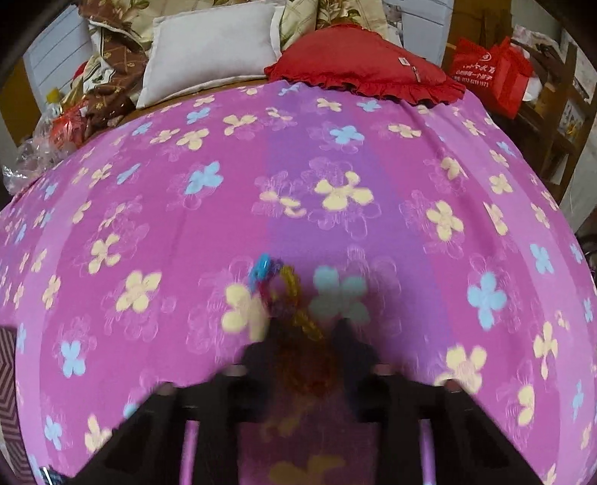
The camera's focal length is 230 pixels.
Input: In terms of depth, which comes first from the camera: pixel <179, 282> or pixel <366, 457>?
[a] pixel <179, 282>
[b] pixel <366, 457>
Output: [b]
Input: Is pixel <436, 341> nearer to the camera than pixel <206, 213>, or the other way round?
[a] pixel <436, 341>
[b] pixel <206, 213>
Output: [a]
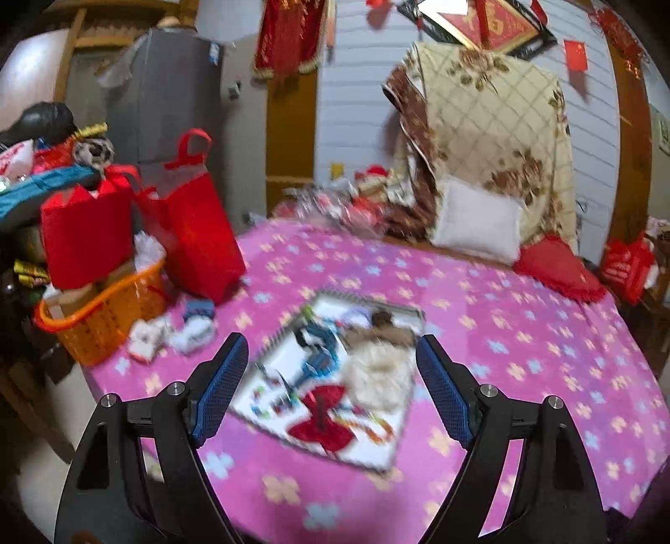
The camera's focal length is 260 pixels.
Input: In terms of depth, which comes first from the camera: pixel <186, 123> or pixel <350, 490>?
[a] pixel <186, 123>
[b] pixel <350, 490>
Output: [b]
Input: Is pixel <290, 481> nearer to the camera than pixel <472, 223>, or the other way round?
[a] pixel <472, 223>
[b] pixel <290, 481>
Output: [b]
